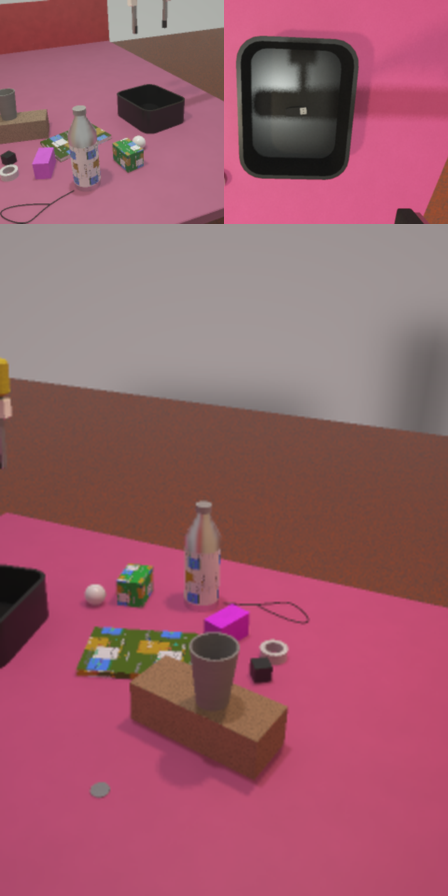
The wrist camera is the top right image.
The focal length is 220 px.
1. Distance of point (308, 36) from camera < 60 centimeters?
Yep
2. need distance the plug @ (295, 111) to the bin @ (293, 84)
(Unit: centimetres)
Around 4.8 centimeters
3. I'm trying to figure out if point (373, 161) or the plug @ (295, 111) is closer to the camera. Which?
The plug @ (295, 111)
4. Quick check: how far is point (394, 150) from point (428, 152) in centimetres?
Around 6.8 centimeters
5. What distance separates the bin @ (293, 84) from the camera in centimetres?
Around 38.9 centimeters
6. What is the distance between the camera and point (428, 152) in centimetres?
Around 46.9 centimeters
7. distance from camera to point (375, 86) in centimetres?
Around 42.5 centimeters
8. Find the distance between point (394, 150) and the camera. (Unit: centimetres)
Around 45.4 centimeters
